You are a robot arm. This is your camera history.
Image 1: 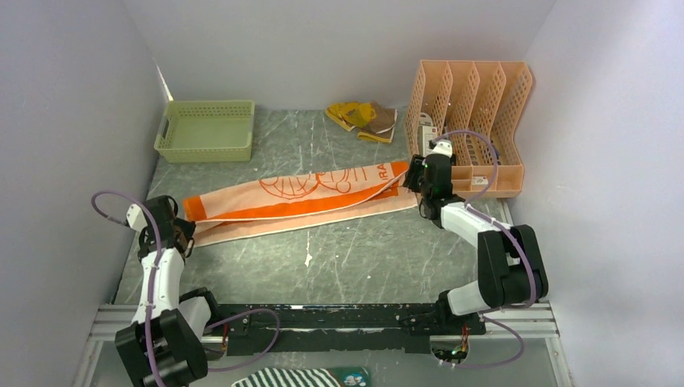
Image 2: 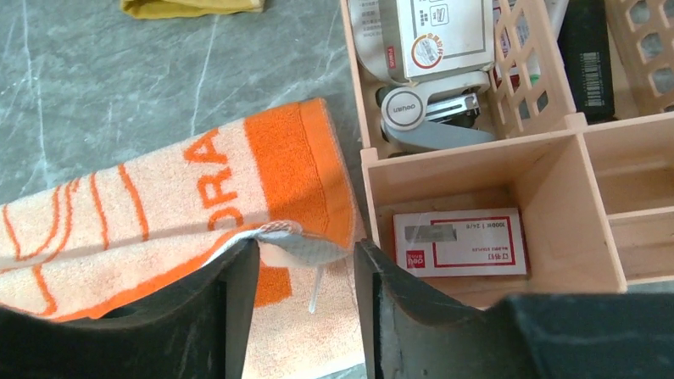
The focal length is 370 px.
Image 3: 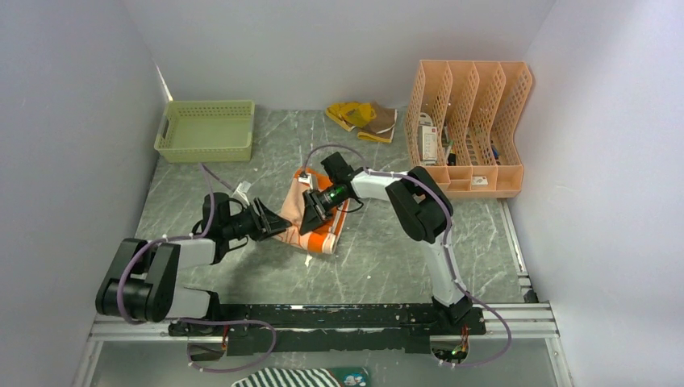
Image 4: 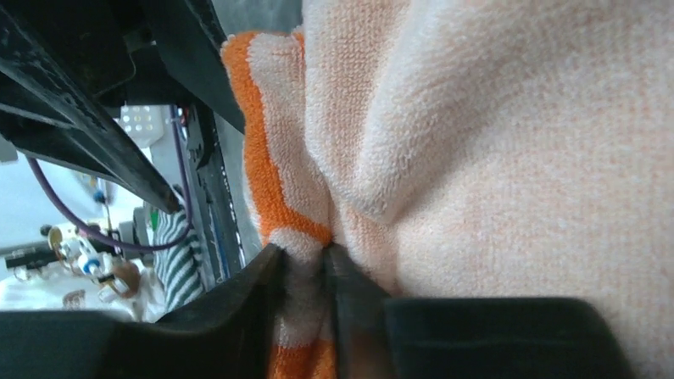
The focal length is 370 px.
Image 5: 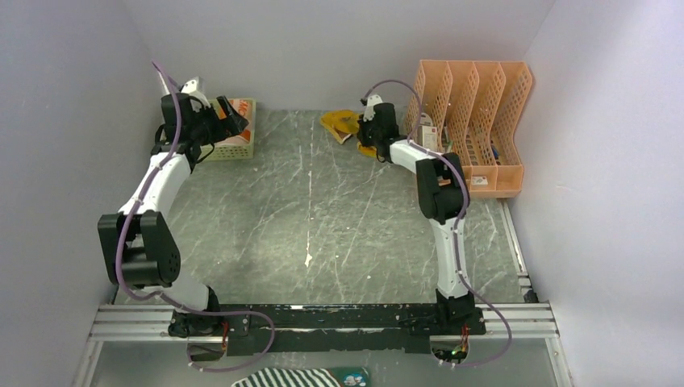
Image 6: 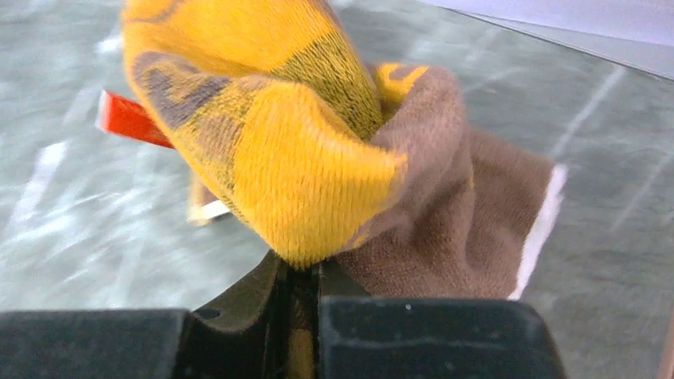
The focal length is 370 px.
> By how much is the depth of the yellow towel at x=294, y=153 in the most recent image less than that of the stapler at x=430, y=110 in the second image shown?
0.120 meters
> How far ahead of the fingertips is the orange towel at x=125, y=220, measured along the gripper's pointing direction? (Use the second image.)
0.071 meters
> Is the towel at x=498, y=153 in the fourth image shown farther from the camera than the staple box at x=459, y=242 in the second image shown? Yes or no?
no
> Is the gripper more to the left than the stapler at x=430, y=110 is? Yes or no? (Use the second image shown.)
yes
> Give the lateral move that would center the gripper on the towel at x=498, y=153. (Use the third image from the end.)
right 0.048 meters
